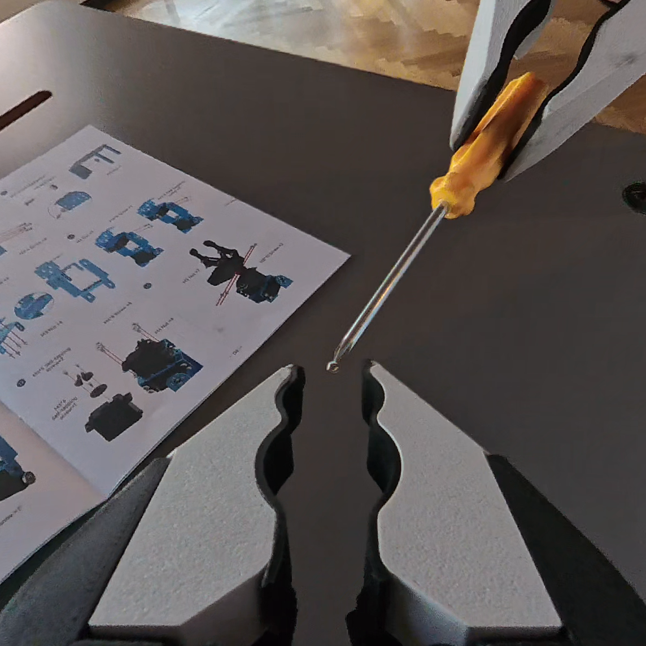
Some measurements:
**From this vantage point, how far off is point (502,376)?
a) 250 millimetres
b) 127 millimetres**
a

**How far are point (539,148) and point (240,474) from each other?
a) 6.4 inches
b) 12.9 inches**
a

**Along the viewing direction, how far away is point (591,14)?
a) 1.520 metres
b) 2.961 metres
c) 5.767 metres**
b

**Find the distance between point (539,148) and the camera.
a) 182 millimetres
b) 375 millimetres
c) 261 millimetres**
a

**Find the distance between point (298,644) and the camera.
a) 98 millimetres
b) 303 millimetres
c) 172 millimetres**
c

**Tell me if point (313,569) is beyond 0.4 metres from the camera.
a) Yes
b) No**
b

